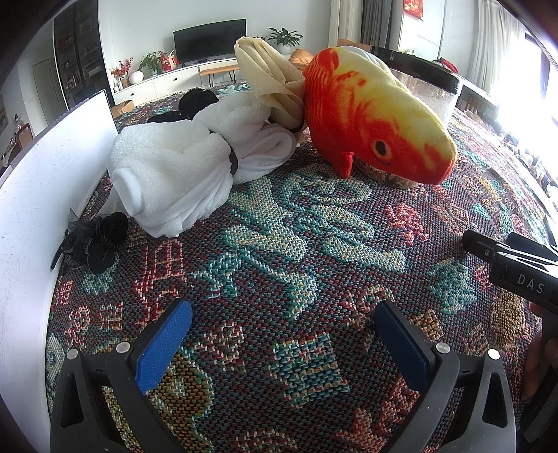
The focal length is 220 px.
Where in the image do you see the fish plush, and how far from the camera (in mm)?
(377, 122), 79 mm

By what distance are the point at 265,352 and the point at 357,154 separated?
11.8 cm

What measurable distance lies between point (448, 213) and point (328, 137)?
0.457 feet

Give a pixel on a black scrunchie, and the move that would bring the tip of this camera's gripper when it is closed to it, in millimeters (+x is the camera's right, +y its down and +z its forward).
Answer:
(98,237), offset (-125, -36, -23)

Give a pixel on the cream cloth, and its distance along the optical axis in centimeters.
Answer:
(269, 84), 10.9 centimeters

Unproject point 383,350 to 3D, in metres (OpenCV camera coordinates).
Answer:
(0.055, 0.061, 0.097)

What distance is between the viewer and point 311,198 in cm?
16.5

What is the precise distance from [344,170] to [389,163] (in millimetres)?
90

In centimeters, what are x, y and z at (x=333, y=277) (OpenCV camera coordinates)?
(3.1, 2.3, 12.6)

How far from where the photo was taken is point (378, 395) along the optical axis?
0.081 meters

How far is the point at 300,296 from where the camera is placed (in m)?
0.117

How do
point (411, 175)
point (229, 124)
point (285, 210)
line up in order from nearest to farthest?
point (411, 175)
point (229, 124)
point (285, 210)

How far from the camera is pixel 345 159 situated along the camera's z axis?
16.2 centimetres

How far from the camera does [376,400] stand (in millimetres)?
80

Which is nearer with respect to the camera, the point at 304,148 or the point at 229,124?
the point at 229,124

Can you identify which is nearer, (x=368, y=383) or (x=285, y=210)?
(x=368, y=383)

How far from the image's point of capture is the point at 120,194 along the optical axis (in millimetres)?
99

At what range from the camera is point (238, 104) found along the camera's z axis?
5.20 inches

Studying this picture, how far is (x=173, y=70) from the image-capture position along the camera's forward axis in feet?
5.629

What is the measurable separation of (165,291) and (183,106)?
0.723ft

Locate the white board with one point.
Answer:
(38, 195)
